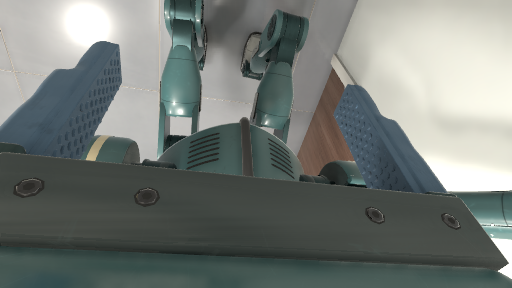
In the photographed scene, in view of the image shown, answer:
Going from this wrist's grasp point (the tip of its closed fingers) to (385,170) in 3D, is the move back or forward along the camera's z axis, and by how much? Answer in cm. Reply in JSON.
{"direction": "back", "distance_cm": 3.4}

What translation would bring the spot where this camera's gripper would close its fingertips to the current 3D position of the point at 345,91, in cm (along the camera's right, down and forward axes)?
(5.6, 0.3, 0.6)

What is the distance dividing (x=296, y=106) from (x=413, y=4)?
0.73m

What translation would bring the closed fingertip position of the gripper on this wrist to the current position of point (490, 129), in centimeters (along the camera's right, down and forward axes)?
(48.4, 0.1, 45.0)

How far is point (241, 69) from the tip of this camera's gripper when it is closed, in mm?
1231

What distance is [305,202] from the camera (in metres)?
0.07

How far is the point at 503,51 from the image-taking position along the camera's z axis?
590 millimetres

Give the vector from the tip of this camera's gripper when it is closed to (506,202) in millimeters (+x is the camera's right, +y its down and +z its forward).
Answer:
(335, 107, 236)

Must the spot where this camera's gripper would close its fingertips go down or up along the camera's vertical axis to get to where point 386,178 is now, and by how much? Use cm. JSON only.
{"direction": "down", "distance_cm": 4.4}

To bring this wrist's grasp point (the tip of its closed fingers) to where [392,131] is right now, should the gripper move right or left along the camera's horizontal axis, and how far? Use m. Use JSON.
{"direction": "right", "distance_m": 0.066}

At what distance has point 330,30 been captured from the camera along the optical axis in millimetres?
1274

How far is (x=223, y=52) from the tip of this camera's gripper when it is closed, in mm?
1216

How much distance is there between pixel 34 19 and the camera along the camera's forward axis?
115.2 cm

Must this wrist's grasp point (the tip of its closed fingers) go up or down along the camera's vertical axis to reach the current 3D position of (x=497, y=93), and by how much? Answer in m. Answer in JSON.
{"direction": "up", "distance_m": 0.070}

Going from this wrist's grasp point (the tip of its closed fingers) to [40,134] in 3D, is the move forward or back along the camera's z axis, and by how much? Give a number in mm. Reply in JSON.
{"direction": "back", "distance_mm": 68}

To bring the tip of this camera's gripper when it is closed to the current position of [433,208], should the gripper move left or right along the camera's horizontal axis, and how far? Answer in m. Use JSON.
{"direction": "right", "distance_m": 0.054}

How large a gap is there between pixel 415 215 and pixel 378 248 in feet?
0.06

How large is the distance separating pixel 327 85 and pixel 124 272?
1.45m

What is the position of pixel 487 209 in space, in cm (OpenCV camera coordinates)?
(30.9, 8.7, 39.5)

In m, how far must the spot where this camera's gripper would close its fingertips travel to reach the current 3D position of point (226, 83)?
1.28
